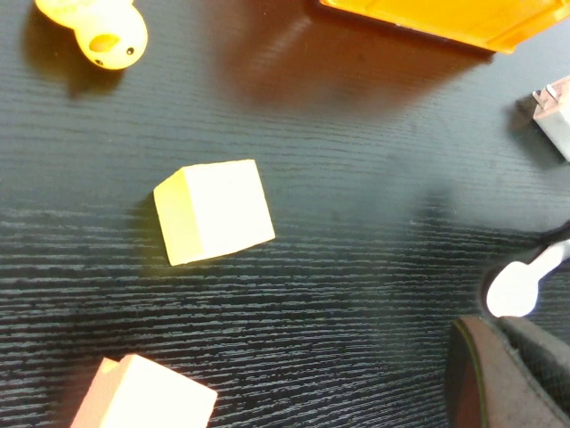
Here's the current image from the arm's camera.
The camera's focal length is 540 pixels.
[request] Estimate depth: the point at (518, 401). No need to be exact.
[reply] approx. 0.08 m
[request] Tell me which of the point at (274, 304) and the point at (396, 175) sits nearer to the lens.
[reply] the point at (274, 304)
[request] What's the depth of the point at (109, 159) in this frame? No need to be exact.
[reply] approx. 0.25 m
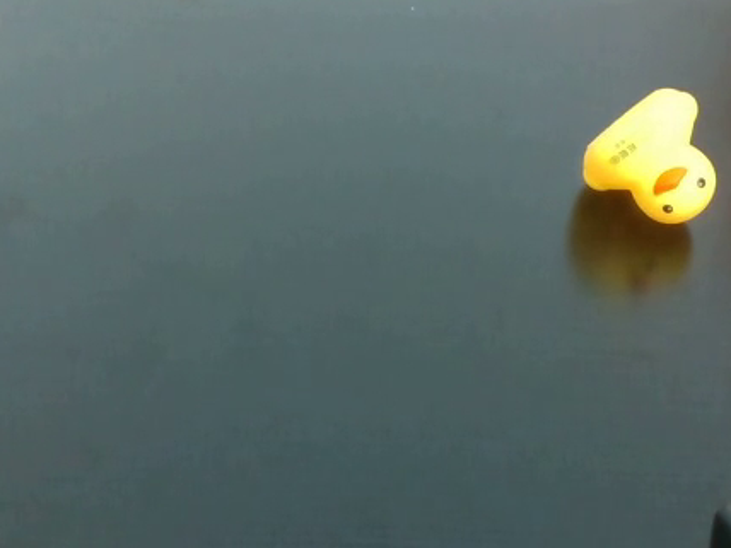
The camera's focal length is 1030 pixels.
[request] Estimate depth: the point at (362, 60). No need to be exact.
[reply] approx. 0.49 m
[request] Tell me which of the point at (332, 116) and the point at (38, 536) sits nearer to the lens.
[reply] the point at (38, 536)
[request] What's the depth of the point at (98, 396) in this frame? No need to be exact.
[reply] approx. 0.30 m
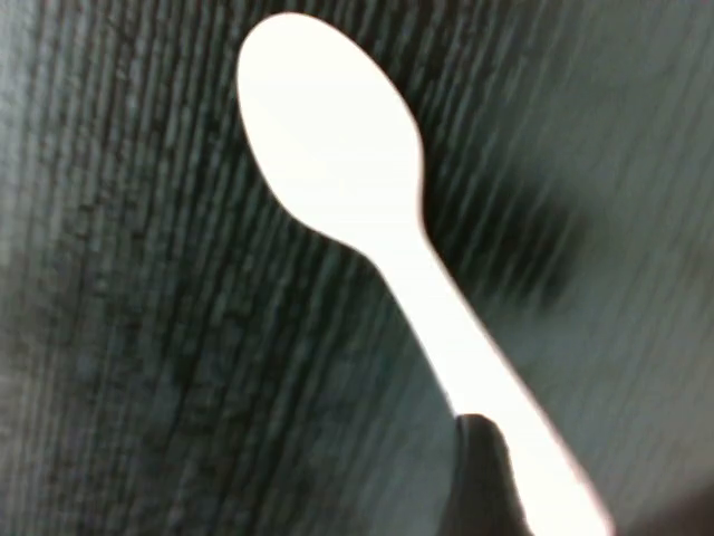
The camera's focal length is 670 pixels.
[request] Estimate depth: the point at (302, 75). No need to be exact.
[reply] approx. 0.16 m
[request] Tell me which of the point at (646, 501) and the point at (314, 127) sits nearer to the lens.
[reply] the point at (314, 127)
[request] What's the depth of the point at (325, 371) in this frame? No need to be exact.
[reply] approx. 0.18 m
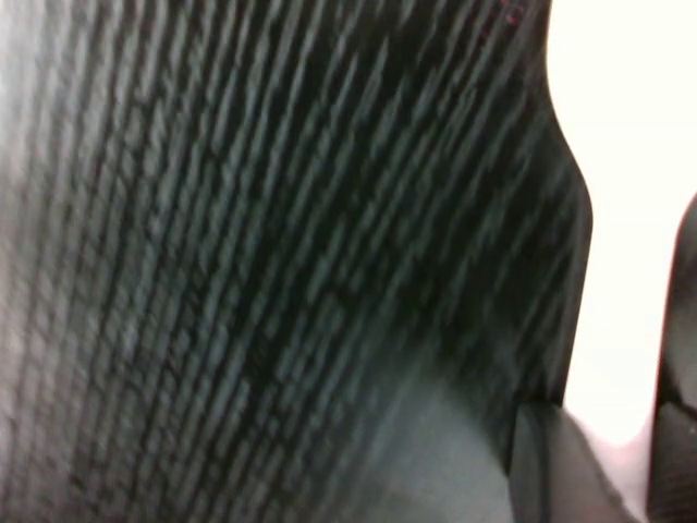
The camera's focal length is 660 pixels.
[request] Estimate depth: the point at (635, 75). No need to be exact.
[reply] approx. 0.10 m
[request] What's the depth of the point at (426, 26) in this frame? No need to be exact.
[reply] approx. 0.10 m
